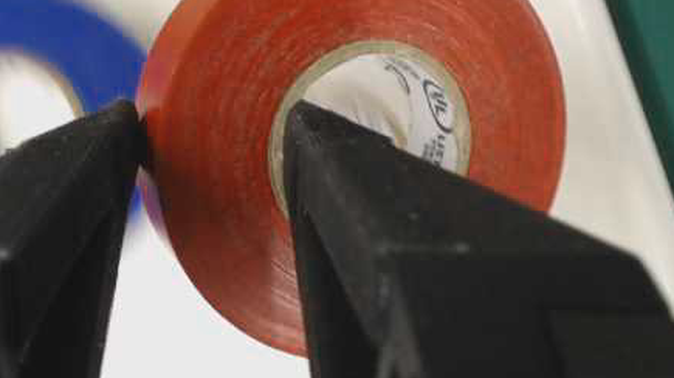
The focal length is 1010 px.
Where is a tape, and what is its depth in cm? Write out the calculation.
Pixel: (388, 25)
Endpoints: (153, 221), (526, 2)
Size in the image = sqrt((526 - 153)^2 + (221 - 2)^2) = 433 px
Real size ≈ 6.6 cm
Depth = focal length * real size / size in the image = 1010 * 6.6 / 433 = 15.4 cm
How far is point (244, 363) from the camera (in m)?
0.240
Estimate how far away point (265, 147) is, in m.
0.145
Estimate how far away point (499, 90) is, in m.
0.157
